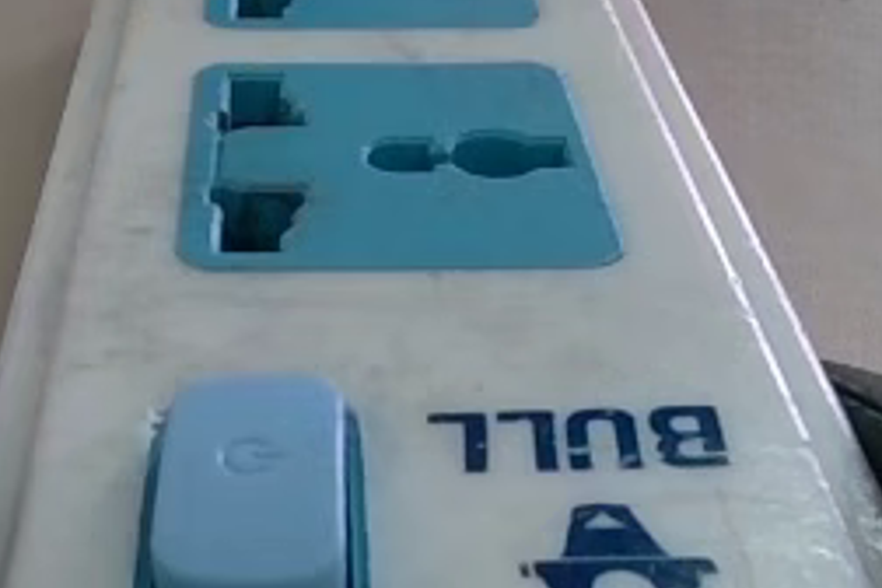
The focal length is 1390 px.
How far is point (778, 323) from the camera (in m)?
0.097
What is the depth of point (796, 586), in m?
0.075
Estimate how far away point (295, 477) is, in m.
0.079
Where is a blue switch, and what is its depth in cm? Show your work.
Location: (253, 551)
Opposite edges: (148, 509), (358, 509)
Apparent span = 358 - 148 = 210 px
Physical span ≈ 1.2 cm
Distance = focal length * physical span / apparent span = 1390 * 1.2 / 210 = 7.9 cm
